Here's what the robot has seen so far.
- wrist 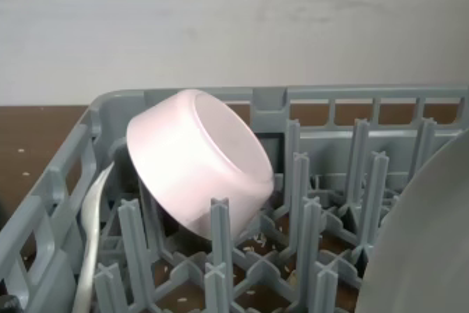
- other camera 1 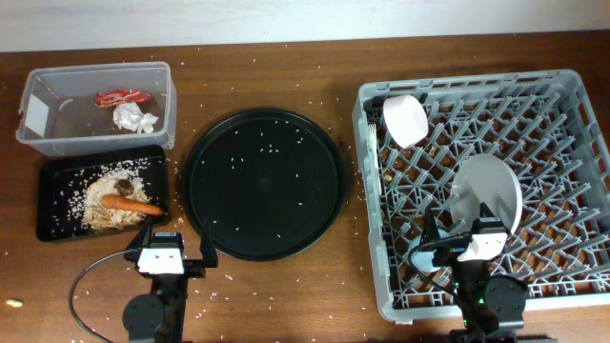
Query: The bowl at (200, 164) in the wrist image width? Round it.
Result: 11 cm
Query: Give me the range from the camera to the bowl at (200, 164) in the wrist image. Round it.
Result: 29 cm
